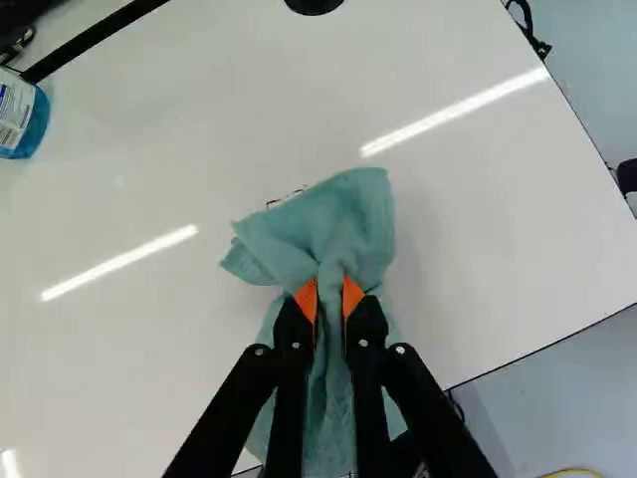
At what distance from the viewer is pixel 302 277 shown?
5.60 inches

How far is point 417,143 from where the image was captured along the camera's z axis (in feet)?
0.878

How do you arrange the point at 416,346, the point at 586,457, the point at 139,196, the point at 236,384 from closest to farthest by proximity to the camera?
the point at 236,384, the point at 416,346, the point at 139,196, the point at 586,457

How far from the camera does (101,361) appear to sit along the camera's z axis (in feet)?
0.927

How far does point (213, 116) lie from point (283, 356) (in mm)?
308

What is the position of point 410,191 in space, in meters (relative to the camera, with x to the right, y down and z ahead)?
(0.093, -0.063, 0.264)

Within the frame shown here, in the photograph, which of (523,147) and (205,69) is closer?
(523,147)

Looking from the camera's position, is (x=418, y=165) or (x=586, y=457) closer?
(x=418, y=165)

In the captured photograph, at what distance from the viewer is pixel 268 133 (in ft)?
0.941

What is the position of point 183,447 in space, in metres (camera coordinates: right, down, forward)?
(-0.051, 0.071, 0.082)

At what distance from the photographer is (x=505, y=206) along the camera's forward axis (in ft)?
0.829

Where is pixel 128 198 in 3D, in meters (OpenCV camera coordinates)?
(-0.251, -0.063, 0.298)

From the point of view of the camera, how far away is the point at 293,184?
10.96 inches

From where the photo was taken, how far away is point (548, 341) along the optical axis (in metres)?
0.239

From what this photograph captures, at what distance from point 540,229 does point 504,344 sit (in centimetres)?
12.7

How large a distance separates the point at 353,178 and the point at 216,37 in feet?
1.060

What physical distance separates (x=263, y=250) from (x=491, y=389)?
46.58 inches

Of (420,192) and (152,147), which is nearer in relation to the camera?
(420,192)

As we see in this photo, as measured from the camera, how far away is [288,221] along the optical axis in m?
0.150

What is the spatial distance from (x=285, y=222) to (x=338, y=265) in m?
0.046

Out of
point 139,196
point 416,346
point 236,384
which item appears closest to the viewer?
point 236,384

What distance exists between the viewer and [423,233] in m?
0.259

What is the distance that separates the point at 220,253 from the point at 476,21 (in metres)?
0.409
